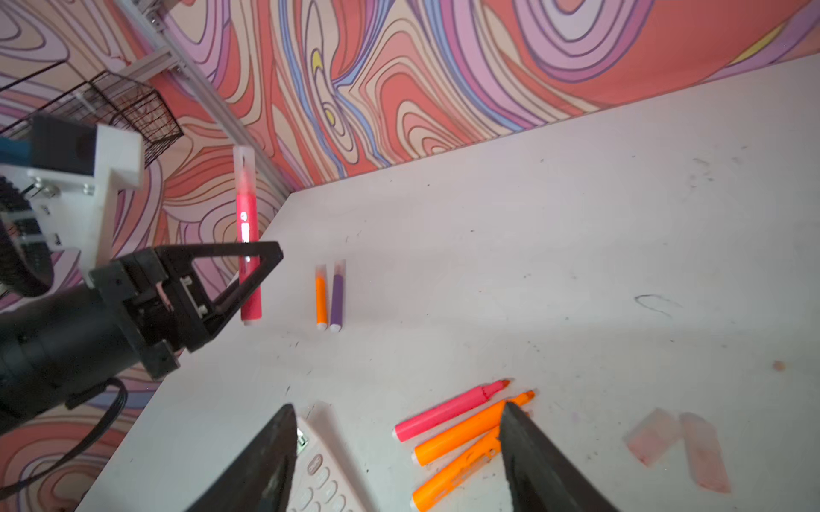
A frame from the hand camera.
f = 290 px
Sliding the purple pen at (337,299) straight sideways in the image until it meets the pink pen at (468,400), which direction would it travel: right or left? Right
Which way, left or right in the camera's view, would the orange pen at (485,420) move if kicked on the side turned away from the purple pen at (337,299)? Left
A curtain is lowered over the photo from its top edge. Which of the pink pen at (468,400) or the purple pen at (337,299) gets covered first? The purple pen
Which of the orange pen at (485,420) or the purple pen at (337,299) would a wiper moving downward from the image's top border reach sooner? The purple pen
